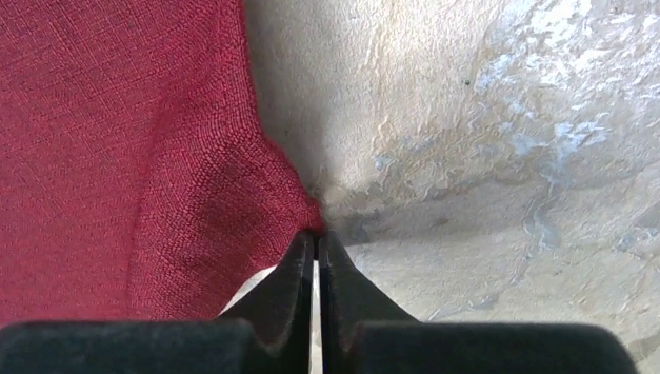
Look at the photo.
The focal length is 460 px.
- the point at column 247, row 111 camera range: 12.7 cm
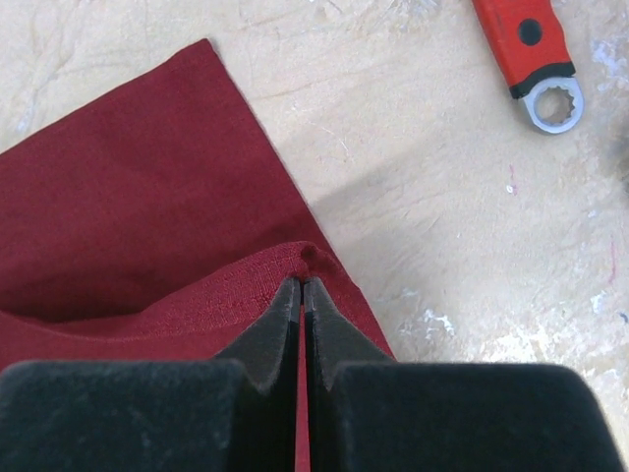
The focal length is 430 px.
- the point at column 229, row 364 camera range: 3.6 cm
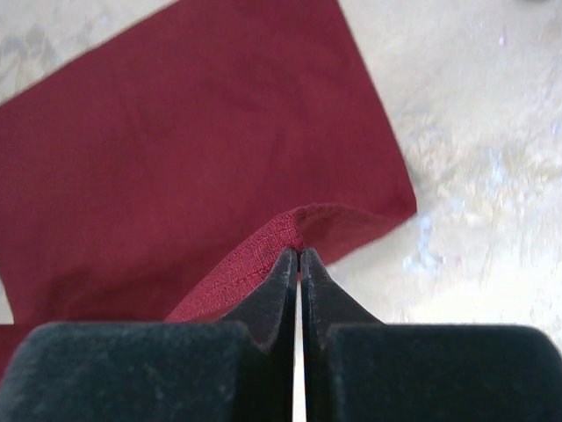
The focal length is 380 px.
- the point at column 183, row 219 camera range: 40.4 cm
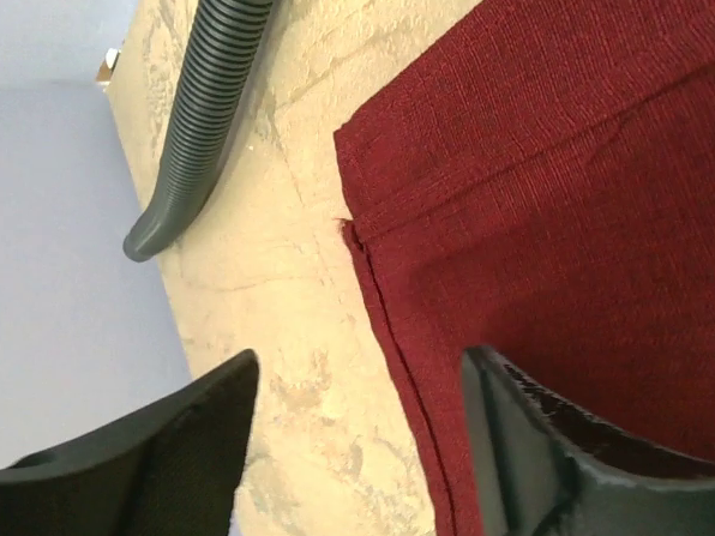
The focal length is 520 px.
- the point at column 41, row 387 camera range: 39.2 cm
